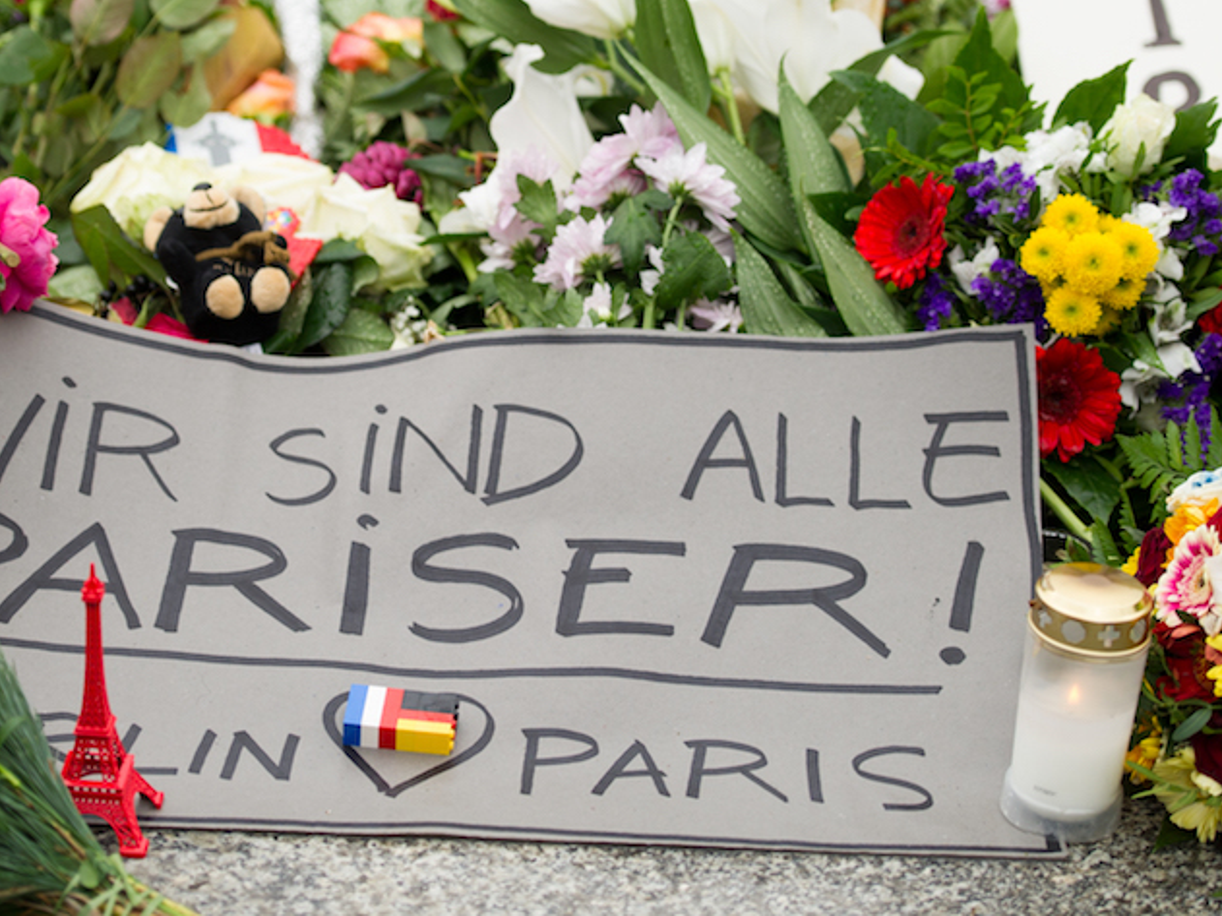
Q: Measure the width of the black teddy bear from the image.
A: 2.5 inches.
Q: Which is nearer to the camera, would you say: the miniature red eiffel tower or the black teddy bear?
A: The miniature red eiffel tower.
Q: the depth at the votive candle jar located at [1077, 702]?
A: 46.7 inches.
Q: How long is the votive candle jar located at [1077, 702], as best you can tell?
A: 5.3 inches.
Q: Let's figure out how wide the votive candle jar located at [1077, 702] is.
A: 2.3 inches.
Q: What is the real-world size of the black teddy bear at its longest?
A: 3.8 inches.
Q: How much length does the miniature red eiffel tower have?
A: 5.6 inches.
